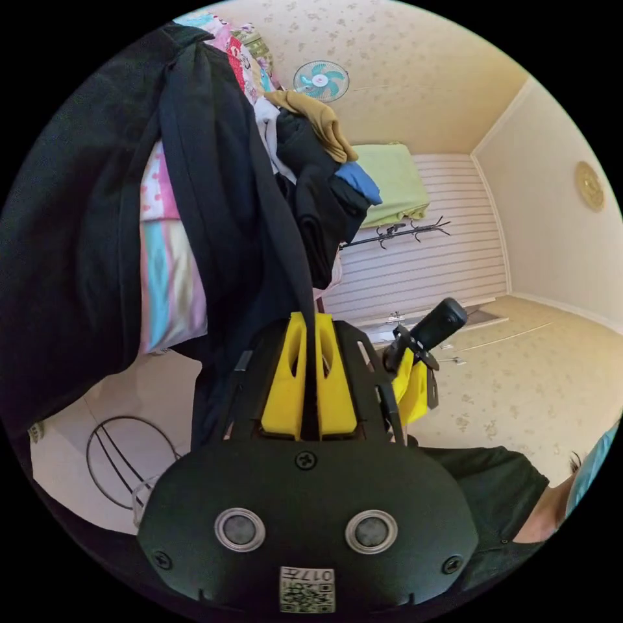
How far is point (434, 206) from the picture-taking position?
1.816m

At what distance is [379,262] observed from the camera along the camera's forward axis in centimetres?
213.2

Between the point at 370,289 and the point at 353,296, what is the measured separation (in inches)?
9.18

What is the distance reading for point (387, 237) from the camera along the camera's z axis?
1.907 m

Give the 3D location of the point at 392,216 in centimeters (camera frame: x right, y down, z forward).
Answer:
(92.6, -122.1, 189.3)

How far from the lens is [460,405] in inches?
25.91

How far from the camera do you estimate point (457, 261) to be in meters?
1.885

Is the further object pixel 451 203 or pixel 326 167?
pixel 451 203

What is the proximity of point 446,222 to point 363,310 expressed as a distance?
64.84 inches

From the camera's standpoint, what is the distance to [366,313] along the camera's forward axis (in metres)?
2.295

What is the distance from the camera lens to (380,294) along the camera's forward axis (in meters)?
2.209

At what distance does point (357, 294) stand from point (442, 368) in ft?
4.769

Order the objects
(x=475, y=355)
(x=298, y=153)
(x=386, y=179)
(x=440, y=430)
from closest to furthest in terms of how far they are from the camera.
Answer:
(x=298, y=153) < (x=440, y=430) < (x=475, y=355) < (x=386, y=179)

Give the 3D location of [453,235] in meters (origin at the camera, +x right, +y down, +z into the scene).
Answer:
(1.803, -1.076, 1.829)

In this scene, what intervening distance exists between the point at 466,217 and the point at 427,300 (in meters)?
1.335

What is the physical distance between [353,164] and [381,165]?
174.3cm

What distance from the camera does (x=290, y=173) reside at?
45.7 centimetres

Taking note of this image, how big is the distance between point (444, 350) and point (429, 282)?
1.182 m

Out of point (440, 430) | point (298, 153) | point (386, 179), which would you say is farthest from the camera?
point (386, 179)

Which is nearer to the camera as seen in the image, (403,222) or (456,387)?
(456,387)

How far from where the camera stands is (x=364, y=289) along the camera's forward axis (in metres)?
2.245

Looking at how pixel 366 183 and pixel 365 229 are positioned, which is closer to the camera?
pixel 366 183

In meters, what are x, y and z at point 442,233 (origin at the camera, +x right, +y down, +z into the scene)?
(1.625, -1.075, 1.864)
